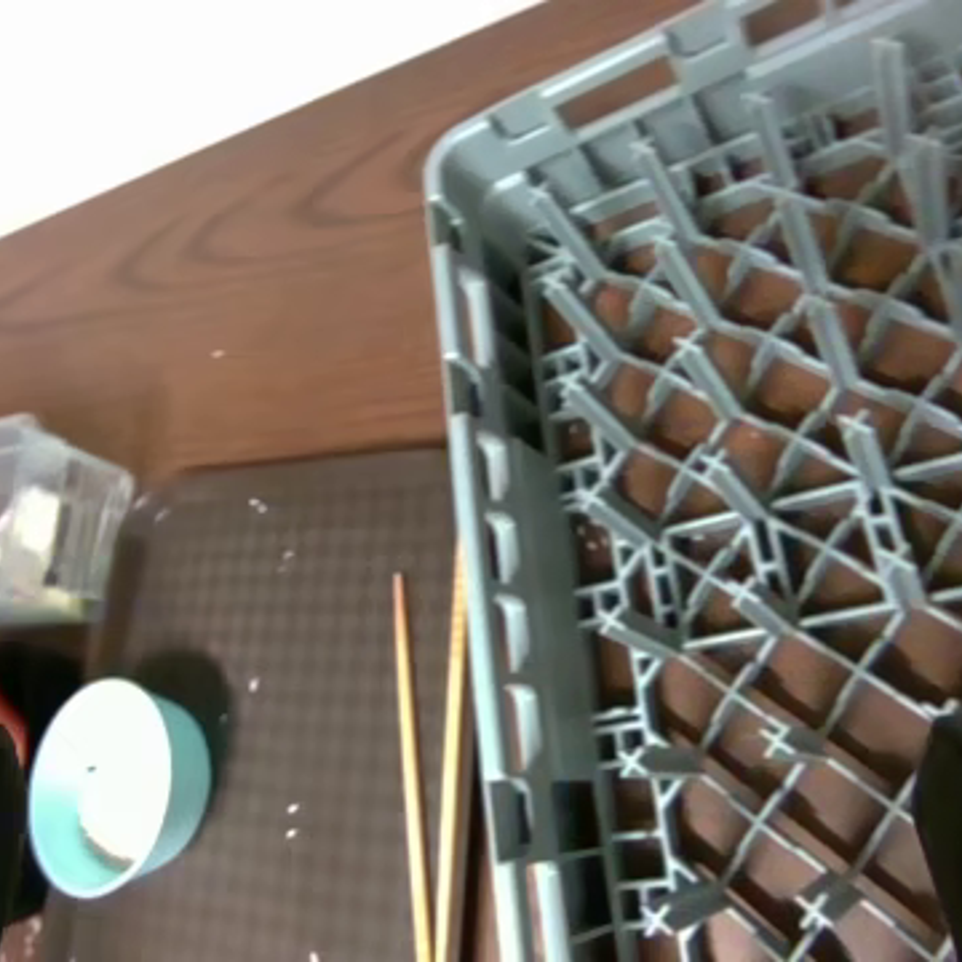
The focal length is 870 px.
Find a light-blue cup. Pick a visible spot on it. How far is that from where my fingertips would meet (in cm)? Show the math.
Where the fingertips would meet: at (473, 795), depth ~ 9.5 cm
Light-blue cup: at (124, 752), depth ~ 54.8 cm
Ahead = object depth - fingertip depth = 54.8 - 9.5 = 45.3 cm
Right of the fingertips ~ -22.3 cm
Down from the fingertips ~ 14.0 cm
Total distance = sqrt(ahead**2 + right**2 + down**2) = sqrt(45.3**2 + (-22.3)**2 + 14.0**2) = 52.4 cm
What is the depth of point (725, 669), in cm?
39.1
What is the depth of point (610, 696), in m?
0.41
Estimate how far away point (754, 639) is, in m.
0.39
